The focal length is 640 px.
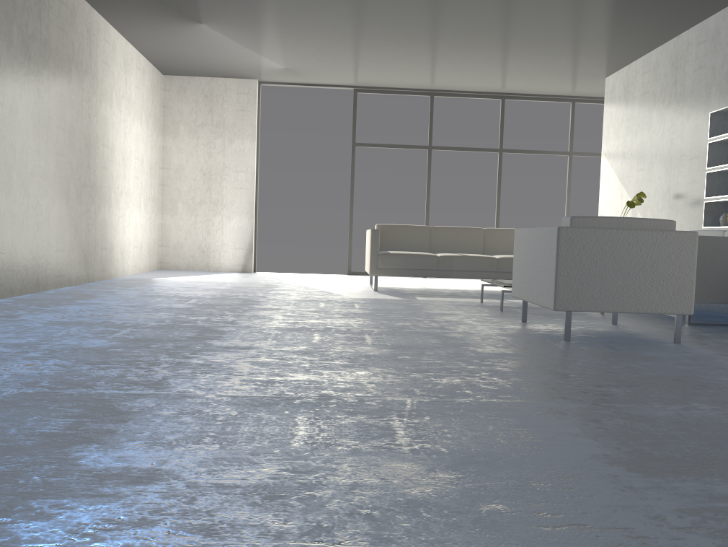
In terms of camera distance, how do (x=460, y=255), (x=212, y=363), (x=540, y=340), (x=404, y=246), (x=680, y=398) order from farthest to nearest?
(x=404, y=246), (x=460, y=255), (x=540, y=340), (x=212, y=363), (x=680, y=398)

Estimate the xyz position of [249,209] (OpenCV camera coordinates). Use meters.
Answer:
(-1.50, -0.83, 8.33)

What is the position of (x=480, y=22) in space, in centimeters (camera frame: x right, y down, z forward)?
(106, -229, 582)

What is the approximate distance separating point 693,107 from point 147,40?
17.7 ft

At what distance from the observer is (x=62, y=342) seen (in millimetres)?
2781

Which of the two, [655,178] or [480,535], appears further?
[655,178]

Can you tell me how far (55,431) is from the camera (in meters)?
1.56

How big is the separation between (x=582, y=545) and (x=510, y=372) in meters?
1.43

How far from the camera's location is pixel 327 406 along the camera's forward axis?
1877 mm

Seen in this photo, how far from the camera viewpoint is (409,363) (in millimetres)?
2581

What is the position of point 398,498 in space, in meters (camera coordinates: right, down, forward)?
(0.07, 0.43, 1.23)

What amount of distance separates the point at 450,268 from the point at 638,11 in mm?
2725

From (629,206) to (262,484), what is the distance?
5.55 meters

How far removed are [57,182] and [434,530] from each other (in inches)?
196

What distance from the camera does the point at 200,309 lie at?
4133 mm

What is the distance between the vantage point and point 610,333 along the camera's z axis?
3707 mm

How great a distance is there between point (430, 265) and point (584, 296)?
2.82m

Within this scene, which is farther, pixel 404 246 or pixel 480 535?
pixel 404 246

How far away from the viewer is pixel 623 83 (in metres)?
7.11

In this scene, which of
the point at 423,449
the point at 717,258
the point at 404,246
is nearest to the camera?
the point at 423,449

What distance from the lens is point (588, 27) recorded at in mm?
5855

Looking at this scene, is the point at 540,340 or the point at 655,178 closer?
the point at 540,340

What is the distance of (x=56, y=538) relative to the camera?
102cm
